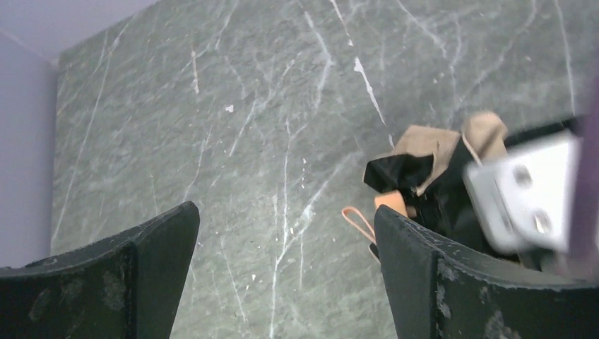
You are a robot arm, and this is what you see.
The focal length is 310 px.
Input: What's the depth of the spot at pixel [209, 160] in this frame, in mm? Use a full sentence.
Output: The distance from the camera to the spot at pixel [209, 160] is 404 millimeters.
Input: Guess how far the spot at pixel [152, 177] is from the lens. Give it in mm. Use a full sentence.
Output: The distance between the lens and the spot at pixel [152, 177] is 425 millimeters.
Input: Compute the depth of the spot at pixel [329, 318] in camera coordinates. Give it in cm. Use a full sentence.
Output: The spot at pixel [329, 318] lies at roughly 30.7 centimeters from the camera.
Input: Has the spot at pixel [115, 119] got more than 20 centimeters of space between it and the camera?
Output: Yes
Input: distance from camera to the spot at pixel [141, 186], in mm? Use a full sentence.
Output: Seen from the camera, the spot at pixel [141, 186] lies at a depth of 427 millimeters.
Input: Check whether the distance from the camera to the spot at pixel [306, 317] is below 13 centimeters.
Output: No
